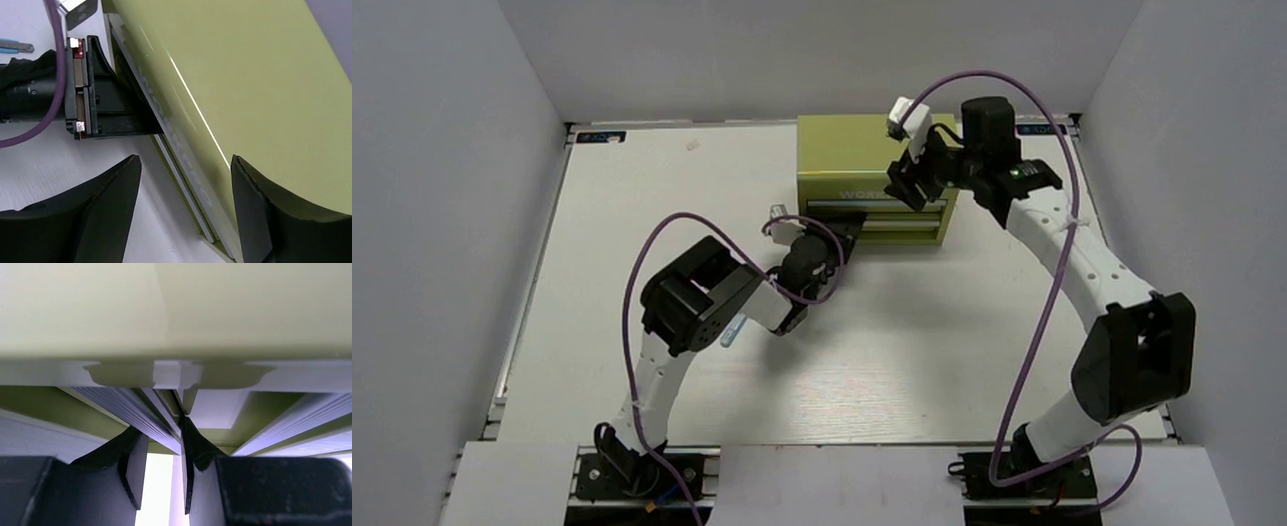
**What's the lateral misalignment of the slim light blue pen at (5,42) relative to the jaws (inches)? Roughly is fine. Return JSON. Use signs: + is left.**
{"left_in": 10}

**Along the direction of approach, how far does the slim light blue pen at (5,42) lie ahead of the tips (inches)? Roughly is fine. Return JSON.**
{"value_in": 9}

